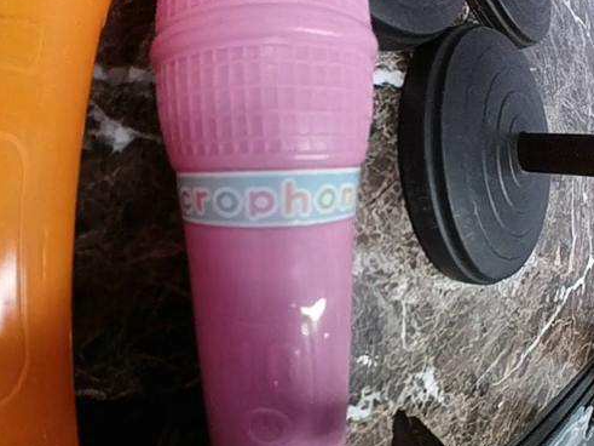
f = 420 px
**Tell me the distance from the viewpoint to pixel (169, 434).
A. 8 centimeters
B. 47 centimeters
C. 14 centimeters
D. 26 centimeters**
A.

**What's the distance from my viewpoint to pixel (282, 106) (cm)? Round it.**
6 centimeters

**In this photo, does pixel (213, 418) lie less than 3 centimeters from the point the shot was taken from?
A. Yes
B. No**
B.

**how far away is pixel (304, 144) from pixel (96, 264)
A. 9 centimeters
B. 5 centimeters**
B.

**How far into the scene is pixel (386, 116), counting from the camera?
A. 13 centimeters
B. 64 centimeters
C. 29 centimeters
D. 141 centimeters**
A.

